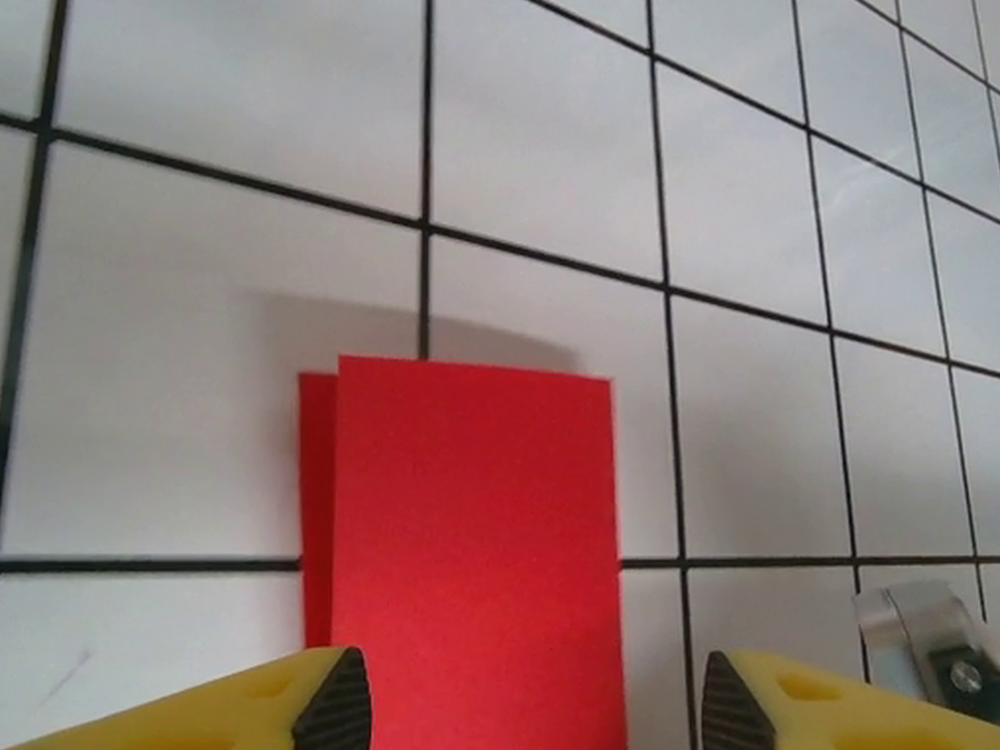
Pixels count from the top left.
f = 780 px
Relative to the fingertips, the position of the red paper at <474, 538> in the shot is higher.
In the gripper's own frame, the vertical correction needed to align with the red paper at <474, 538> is 0.051 m down.
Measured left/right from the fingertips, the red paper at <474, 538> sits 0.015 m left.
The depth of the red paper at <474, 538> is 0.205 m.
